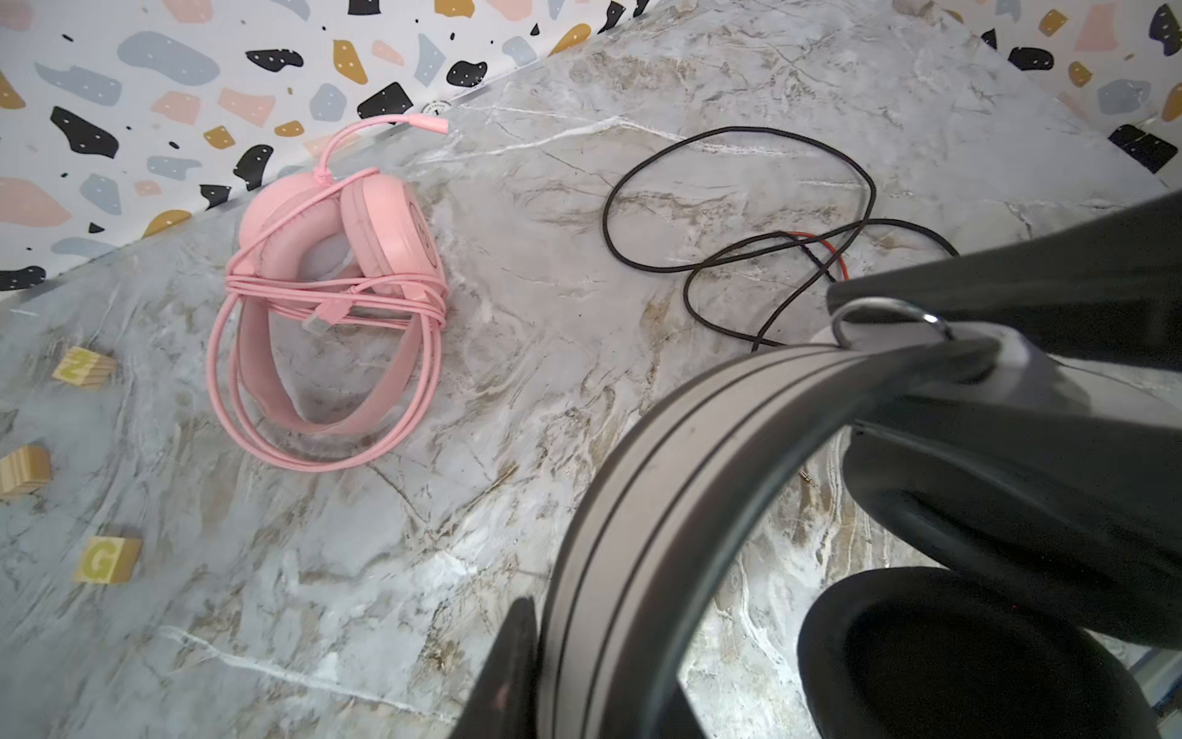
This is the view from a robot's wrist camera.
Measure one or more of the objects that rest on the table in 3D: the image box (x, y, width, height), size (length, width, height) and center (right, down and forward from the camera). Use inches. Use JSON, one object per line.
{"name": "pink headset", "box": [206, 114, 242, 358], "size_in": [9.1, 6.9, 3.9], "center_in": [-8.0, -1.8, 13.0]}

